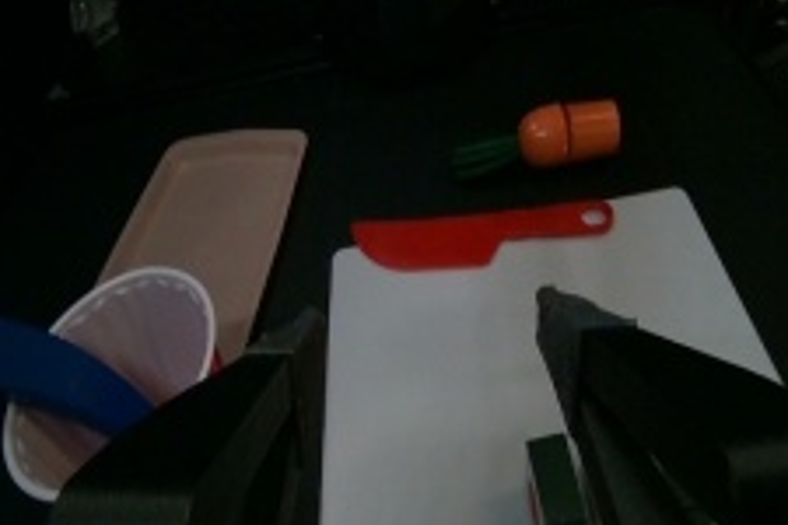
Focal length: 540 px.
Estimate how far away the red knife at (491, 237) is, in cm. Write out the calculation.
Real span ≈ 17.3 cm
Edges: (363, 250), (611, 226)
Span in pixels = sqrt((611 - 363)^2 + (250 - 226)^2) = 249 px
Distance = focal length * real span / span in pixels = 540 * 17.3 / 249 = 37.5 cm
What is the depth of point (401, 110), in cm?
49.1
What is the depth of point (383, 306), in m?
0.363
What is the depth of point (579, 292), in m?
0.345
